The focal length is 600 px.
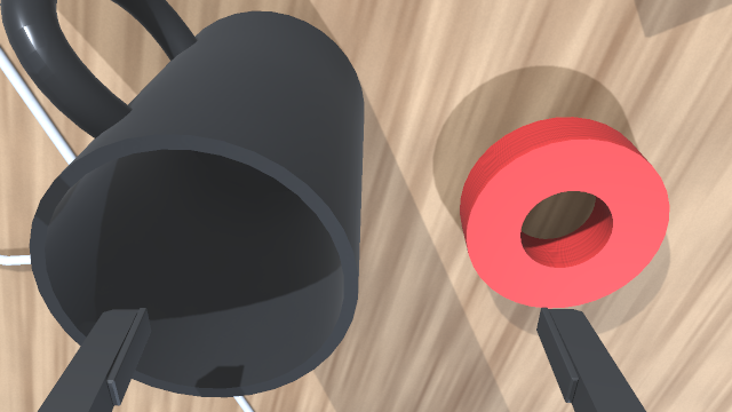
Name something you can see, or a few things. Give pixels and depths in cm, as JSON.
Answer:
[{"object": "mug", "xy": [201, 214], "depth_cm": 19.5}]

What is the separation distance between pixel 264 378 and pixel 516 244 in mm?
110

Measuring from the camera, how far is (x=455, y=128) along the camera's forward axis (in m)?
0.21

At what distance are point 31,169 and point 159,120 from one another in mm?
137

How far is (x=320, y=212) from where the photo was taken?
116 millimetres

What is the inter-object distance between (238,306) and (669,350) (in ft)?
0.65

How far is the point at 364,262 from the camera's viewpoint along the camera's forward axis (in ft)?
0.79

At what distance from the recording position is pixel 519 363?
269 mm

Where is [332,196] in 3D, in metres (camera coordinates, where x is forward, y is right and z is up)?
(0.120, -0.007, 0.002)

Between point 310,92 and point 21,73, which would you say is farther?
point 21,73

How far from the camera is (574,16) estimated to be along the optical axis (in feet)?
0.63

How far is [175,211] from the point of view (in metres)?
0.19

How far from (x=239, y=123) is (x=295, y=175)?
1.6 cm

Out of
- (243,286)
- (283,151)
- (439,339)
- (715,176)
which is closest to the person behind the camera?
(283,151)

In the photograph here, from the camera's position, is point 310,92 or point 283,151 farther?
point 310,92

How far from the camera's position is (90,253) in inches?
5.60

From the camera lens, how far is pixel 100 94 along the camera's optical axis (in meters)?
0.12

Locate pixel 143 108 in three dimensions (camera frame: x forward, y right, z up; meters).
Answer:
(0.124, -0.046, 0.020)
